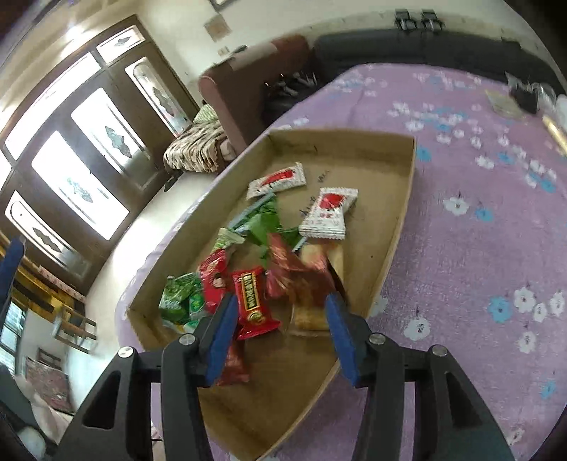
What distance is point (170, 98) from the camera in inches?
92.44

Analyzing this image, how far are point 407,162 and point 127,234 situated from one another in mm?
3040

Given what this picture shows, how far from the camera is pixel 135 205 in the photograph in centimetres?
247.5

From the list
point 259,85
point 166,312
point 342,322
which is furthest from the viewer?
point 259,85

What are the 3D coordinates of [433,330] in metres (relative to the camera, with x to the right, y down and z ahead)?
(0.105, 0.063, 0.115)

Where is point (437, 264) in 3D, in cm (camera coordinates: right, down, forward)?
(12.2, 1.9, 14.0)

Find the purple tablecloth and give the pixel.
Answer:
(478, 213)

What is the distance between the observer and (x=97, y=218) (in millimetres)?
2093

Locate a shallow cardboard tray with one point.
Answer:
(397, 227)

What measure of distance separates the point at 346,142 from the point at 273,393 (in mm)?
260

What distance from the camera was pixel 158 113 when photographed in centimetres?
232.2

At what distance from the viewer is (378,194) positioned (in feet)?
0.645

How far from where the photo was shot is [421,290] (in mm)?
135

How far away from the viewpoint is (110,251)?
2310mm

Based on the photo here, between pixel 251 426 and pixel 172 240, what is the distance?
203 millimetres

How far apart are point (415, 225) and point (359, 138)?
0.117m

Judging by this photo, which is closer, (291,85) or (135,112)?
(291,85)

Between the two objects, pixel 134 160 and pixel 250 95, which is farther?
pixel 134 160

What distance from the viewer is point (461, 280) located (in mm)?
123
